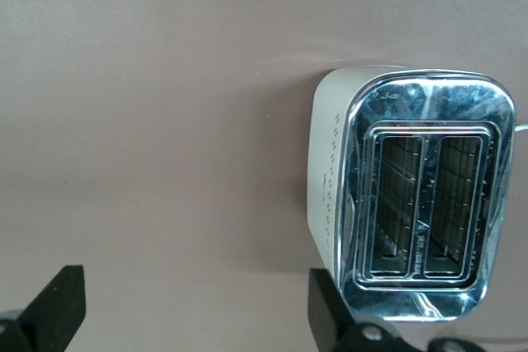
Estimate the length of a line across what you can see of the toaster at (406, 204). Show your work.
Actual span ≈ 24.2 cm
Endpoints: (398, 320), (416, 70)
Span in pixels = √((416 − 398)² + (320 − 70)²) = 251 px
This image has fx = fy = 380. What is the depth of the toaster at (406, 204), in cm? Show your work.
Depth = focal length × actual span ÷ span in pixels = 380 × 24.2 ÷ 251 = 36.6 cm
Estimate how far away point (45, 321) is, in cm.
11.6
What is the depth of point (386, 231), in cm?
40.0
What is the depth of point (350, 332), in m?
0.10
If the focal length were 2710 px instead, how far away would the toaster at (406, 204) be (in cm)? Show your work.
Depth = focal length × actual span ÷ span in pixels = 2710 × 24.2 ÷ 251 = 261.3 cm
